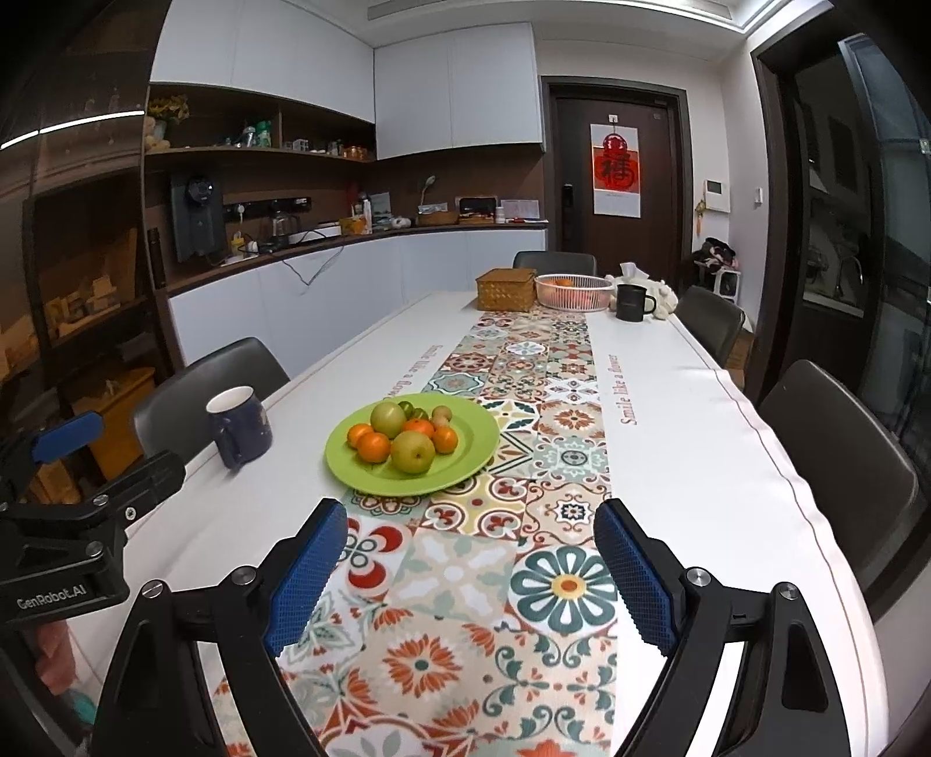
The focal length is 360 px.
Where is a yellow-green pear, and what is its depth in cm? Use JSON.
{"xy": [413, 450], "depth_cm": 37.8}
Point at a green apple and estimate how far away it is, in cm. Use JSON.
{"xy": [388, 420], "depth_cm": 44.5}
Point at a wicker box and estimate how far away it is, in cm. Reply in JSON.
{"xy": [504, 289], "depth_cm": 99.1}
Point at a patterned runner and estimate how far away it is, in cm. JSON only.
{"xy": [465, 587], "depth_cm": 26.9}
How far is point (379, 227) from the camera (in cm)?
193.4
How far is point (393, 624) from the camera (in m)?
0.237
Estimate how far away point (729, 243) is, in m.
1.705
